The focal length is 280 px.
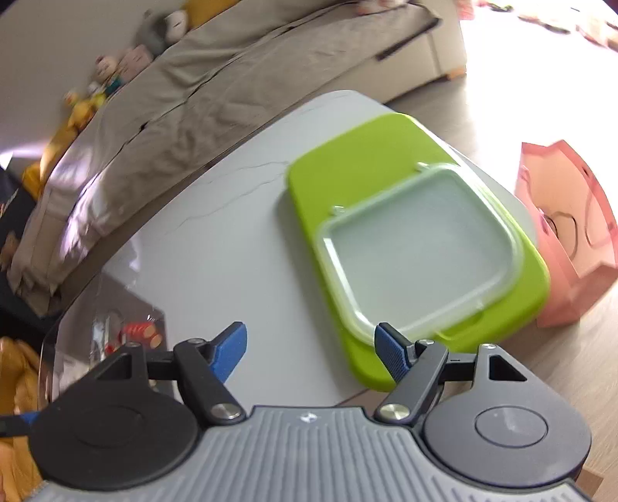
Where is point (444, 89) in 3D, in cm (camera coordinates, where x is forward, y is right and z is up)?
(104.5, 62.3, 77.8)

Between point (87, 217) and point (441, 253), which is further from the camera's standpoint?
point (87, 217)

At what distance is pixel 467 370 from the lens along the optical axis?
7.6 cm

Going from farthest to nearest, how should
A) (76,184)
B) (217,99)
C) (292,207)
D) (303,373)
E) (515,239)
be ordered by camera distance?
(76,184), (217,99), (292,207), (303,373), (515,239)

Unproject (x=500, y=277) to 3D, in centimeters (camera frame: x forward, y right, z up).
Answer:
(23.6, 18.7, -1.8)

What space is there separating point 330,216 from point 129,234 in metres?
1.061

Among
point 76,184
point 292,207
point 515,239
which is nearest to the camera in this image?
point 515,239

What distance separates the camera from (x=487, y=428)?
0.047 m

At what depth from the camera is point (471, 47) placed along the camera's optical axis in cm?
108.3

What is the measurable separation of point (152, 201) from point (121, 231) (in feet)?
0.675

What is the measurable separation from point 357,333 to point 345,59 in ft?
3.247

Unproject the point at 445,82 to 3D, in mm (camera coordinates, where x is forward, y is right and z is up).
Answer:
(1067, 650, 840)

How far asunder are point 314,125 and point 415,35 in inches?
30.66

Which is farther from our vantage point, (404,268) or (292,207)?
(292,207)

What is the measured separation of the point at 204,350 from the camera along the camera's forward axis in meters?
0.089

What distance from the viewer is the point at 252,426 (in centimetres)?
5.5

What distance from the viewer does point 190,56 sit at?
111.4 cm

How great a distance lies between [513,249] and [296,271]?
0.265 meters

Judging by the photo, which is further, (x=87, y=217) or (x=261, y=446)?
(x=87, y=217)

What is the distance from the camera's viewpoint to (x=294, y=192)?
42.1 cm

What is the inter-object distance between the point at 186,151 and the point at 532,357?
1289 mm

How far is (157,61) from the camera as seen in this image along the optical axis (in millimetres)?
1090

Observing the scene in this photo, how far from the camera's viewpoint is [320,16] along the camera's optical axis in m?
0.982
